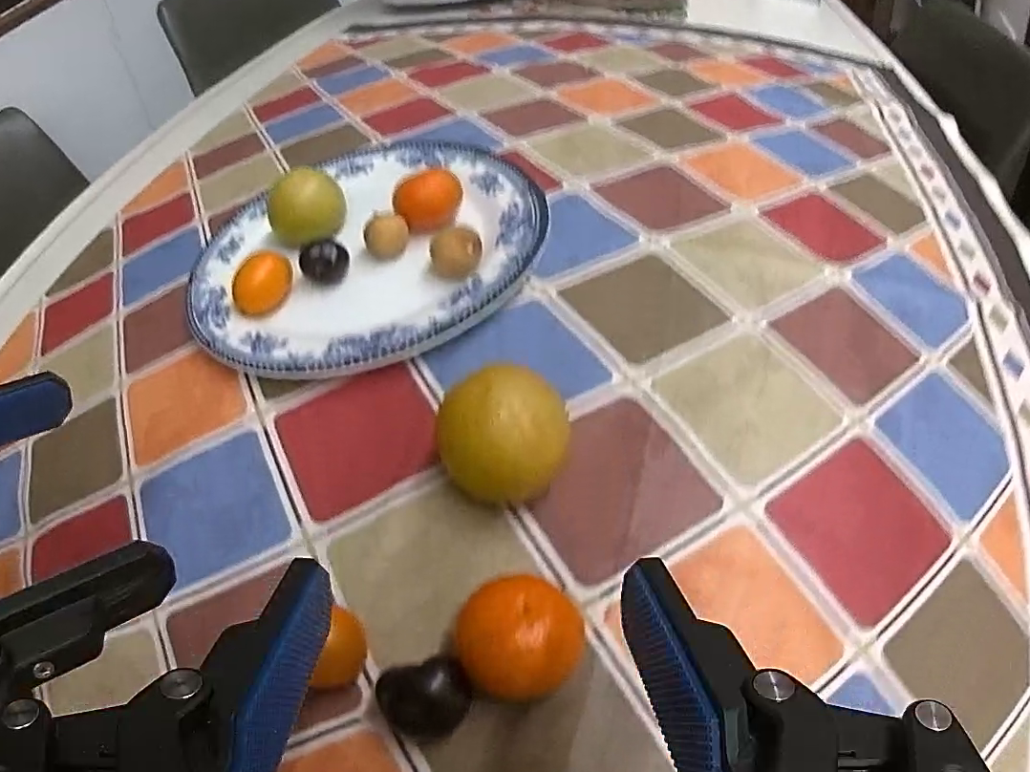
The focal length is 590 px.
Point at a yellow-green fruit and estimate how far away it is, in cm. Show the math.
Location: (502, 427)
Edge pixels: (503, 364), (503, 503)
Size in pixels = 503 - 364 = 139 px
Physical size ≈ 4.9 cm
Distance = focal length · physical size / size in pixels = 590 · 4.9 / 139 = 20.8 cm
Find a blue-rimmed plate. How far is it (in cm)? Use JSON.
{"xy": [390, 310], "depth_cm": 29.8}
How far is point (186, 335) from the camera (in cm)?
31.7
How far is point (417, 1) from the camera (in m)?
0.686
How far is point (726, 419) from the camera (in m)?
0.237
